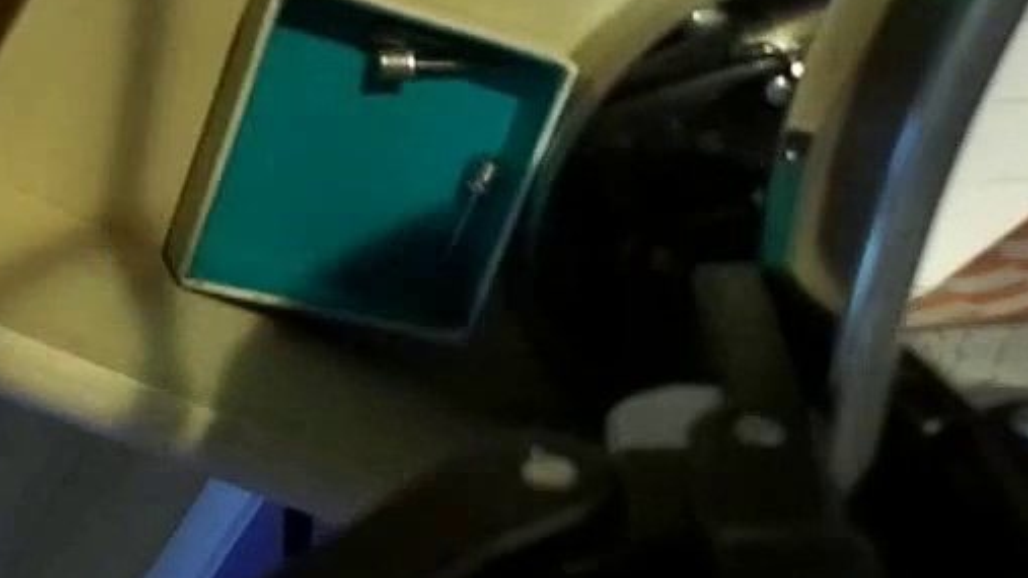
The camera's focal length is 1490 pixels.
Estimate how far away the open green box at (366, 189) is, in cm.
34.6
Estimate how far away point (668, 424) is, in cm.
14.0
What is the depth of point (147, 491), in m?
1.63
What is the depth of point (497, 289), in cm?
36.3
